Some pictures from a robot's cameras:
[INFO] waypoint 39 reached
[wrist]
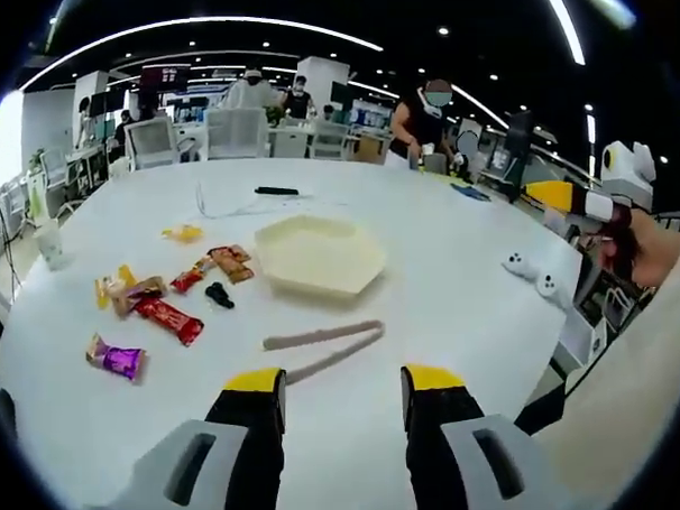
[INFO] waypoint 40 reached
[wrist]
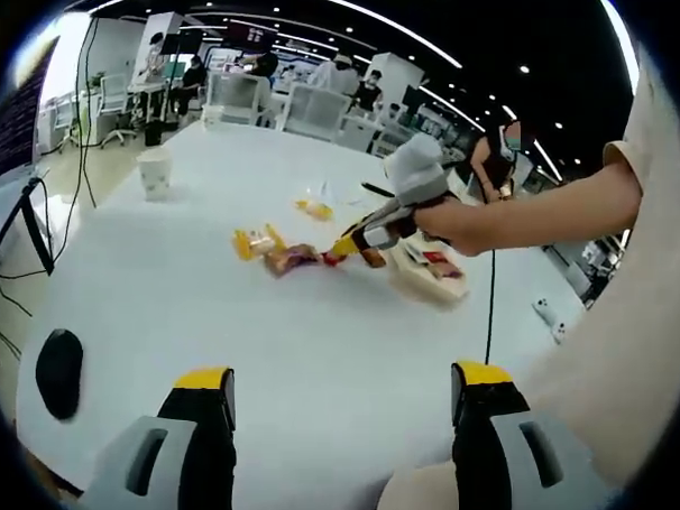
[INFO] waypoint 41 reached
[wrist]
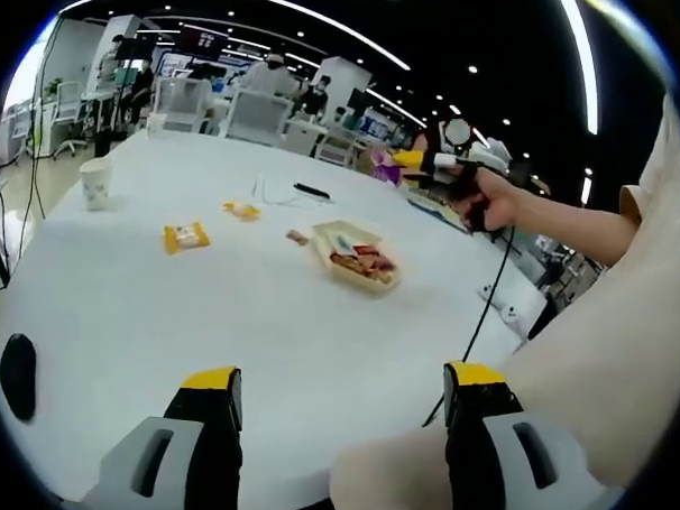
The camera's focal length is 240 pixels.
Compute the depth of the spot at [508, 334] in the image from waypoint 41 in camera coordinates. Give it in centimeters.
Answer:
The z-distance from the camera to the spot at [508, 334] in the image from waypoint 41 is 56.0 cm.
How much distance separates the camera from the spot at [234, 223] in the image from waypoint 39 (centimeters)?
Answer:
The scene depth at the spot at [234, 223] in the image from waypoint 39 is 44.7 cm.
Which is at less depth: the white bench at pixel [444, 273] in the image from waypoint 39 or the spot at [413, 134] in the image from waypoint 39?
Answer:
In the depth comparison of the white bench at pixel [444, 273] in the image from waypoint 39 and the spot at [413, 134] in the image from waypoint 39, the closer one is the white bench at pixel [444, 273] in the image from waypoint 39.
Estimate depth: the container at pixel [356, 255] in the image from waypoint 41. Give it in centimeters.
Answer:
In camera coordinates, the container at pixel [356, 255] in the image from waypoint 41 has a depth of 50.3 cm.
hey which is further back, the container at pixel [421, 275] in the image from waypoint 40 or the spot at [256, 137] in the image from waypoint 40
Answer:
When the container at pixel [421, 275] in the image from waypoint 40 and the spot at [256, 137] in the image from waypoint 40 are compared by camera distance, the farther is the spot at [256, 137] in the image from waypoint 40.
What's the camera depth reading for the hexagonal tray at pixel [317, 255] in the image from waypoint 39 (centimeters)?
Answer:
The hexagonal tray at pixel [317, 255] in the image from waypoint 39 appears at a camera distance of 39.8 cm.
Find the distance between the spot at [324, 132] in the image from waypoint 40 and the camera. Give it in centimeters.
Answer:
The range from the camera to the spot at [324, 132] in the image from waypoint 40 is 170.6 cm.
